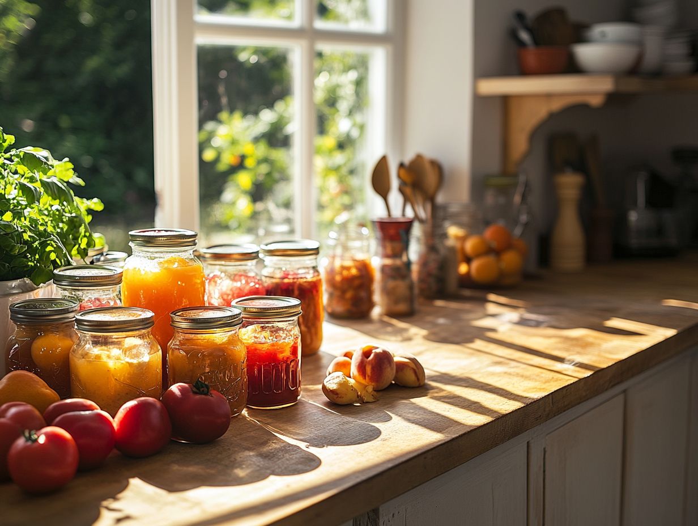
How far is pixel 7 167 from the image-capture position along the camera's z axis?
1278 millimetres

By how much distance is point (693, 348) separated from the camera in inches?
71.8

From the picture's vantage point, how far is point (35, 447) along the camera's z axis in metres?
0.90

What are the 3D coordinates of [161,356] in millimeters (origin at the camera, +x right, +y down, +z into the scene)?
(-278, 138, 1174)

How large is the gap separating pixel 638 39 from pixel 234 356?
163 centimetres

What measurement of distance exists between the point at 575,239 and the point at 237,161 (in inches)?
43.5

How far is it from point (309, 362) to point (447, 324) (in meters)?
0.43

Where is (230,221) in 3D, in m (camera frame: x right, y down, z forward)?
(-0.32, -0.11, 2.10)

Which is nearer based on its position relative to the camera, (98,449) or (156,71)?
(98,449)

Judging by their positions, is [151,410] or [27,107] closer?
[151,410]

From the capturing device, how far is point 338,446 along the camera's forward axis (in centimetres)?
106

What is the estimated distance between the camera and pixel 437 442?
107 centimetres

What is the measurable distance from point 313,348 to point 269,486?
22.8 inches

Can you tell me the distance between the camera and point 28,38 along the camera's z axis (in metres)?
1.77

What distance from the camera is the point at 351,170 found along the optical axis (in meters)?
2.38

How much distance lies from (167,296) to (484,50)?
1416 millimetres

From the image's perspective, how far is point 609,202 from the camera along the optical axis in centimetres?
288

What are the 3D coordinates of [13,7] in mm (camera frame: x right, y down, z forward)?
(-728, -555, 1718)

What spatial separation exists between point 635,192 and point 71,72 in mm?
1787

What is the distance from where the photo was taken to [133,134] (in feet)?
6.42

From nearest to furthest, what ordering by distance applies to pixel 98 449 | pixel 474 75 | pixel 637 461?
pixel 98 449, pixel 637 461, pixel 474 75

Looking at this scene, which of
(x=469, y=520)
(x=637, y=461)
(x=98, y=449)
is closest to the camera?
(x=98, y=449)
